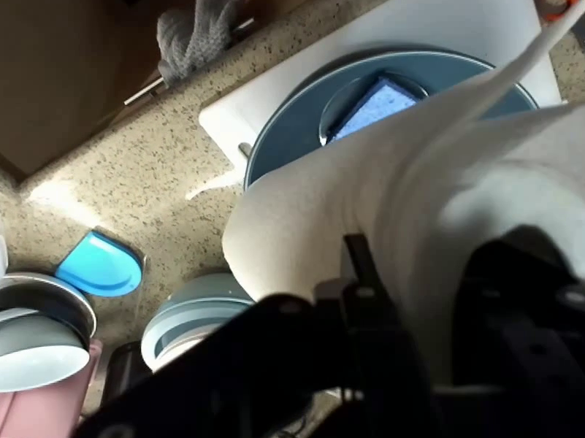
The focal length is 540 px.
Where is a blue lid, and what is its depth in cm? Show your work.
Location: (100, 268)
Opposite edges: (71, 252), (138, 285)
Span in the image = √((138 - 71)² + (285 - 252)²) = 75 px
Physical span ≈ 10.4 cm
Depth = focal length · physical span / span in the image = 540 · 10.4 / 75 = 74.9 cm
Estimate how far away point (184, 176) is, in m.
0.669
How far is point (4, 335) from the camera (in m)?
0.712
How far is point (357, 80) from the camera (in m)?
0.573
